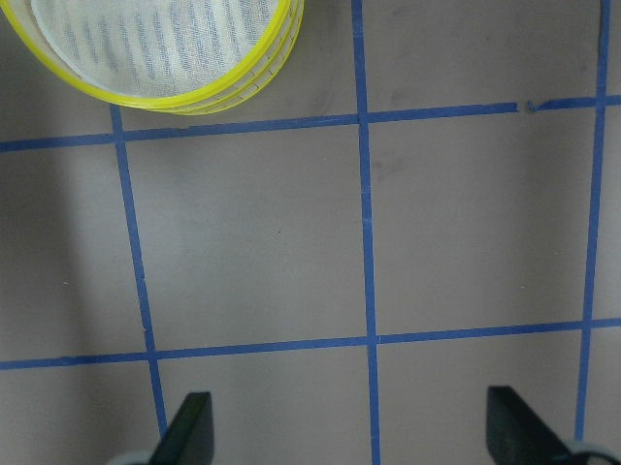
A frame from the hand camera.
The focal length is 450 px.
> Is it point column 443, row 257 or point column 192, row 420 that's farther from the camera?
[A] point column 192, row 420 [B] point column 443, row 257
[B] point column 443, row 257
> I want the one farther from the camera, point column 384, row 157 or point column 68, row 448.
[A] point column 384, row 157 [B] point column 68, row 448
[B] point column 68, row 448
